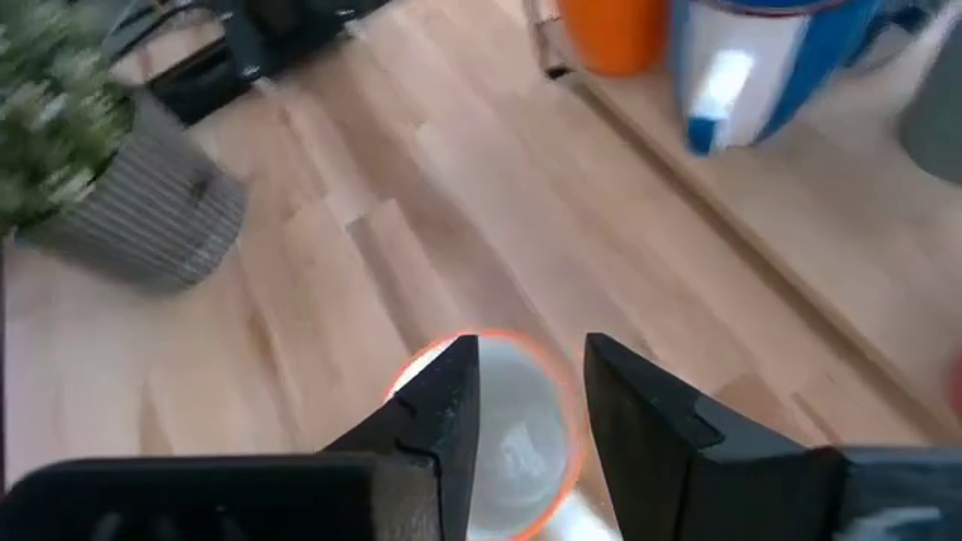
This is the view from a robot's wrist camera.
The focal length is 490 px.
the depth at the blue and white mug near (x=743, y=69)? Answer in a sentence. Seen from the camera, the blue and white mug near (x=743, y=69) lies at a depth of 21.0 centimeters.
